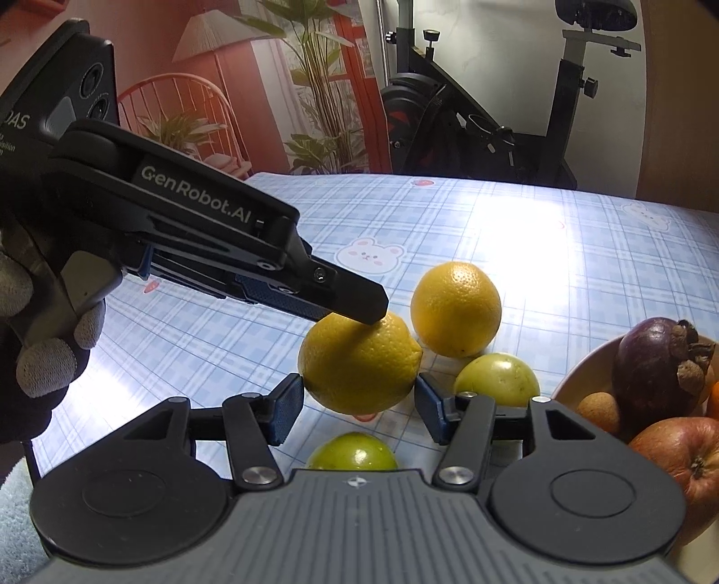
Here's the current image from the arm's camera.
Prompt: Tell me the distance from the viewpoint to point (90, 322). Use a full sentence.
Response: The camera depth at point (90, 322) is 9.5 centimetres.

Prompt: Tell me how far into the scene point (405, 125) sits, measured from the camera. Use a full sentence.
Response: The distance from the camera to point (405, 125) is 113.0 centimetres.

Prompt: Of point (371, 214) and point (339, 109), which one is farther from the camera? Use a full sentence.
Response: Of point (339, 109) and point (371, 214), the one sitting further away is point (339, 109).

Prompt: Quick one: depth of point (293, 156)? Use a full sentence.
Response: From where the picture was taken, point (293, 156) is about 96.7 centimetres away.

Prompt: Give me the depth of point (452, 278). Use a full sentence.
Response: In this image, the depth of point (452, 278) is roughly 18.7 centimetres.

Prompt: Tell me the distance between point (90, 322) and point (293, 156). Use a full sentence.
Response: The straight-line distance between point (90, 322) and point (293, 156) is 98.1 centimetres.

